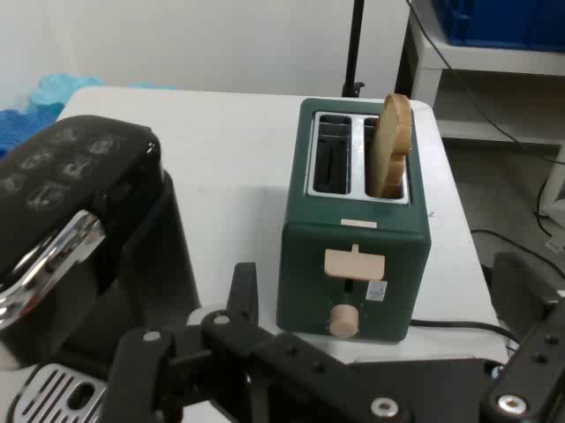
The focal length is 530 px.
(1) In this picture, how far from the camera is the spot at (x=381, y=40)? Give it in metres.
Solution: 1.290 meters
(2) Assess if the spot at (x=193, y=93) is at a larger distance from the camera than the coffee machine at (x=76, y=238). Answer yes or no.
Solution: yes
(3) how far is the spot at (x=390, y=322) from the spot at (x=403, y=350) in real life
Give it in metres.
Solution: 0.047 meters
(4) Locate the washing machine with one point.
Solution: I can't spot any washing machine.
